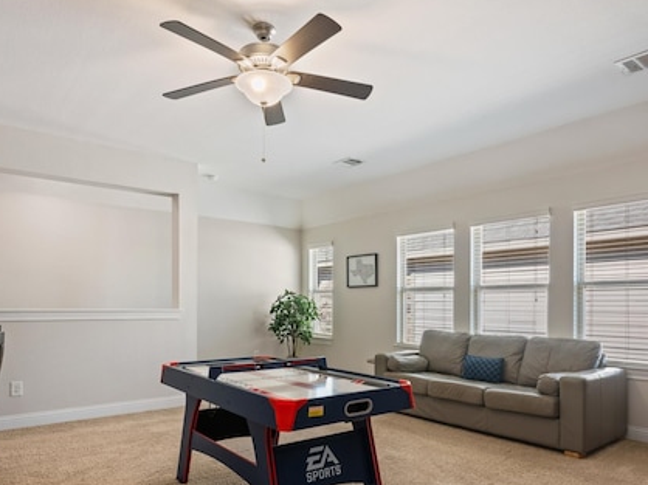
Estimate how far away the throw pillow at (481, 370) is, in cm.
464.1
